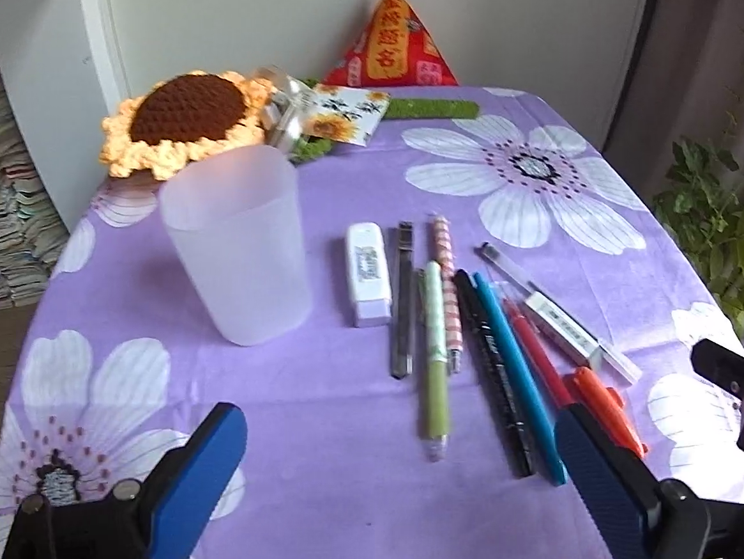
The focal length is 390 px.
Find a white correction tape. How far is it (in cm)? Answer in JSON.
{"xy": [368, 274], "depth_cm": 24.4}
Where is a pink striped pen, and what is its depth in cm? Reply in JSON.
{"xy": [447, 290], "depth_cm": 24.7}
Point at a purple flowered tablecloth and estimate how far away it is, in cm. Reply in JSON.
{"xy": [341, 507], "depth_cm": 16.8}
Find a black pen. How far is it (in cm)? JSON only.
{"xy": [403, 307], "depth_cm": 24.3}
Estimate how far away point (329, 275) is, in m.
0.26
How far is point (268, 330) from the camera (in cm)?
22.1
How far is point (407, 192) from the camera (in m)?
0.33
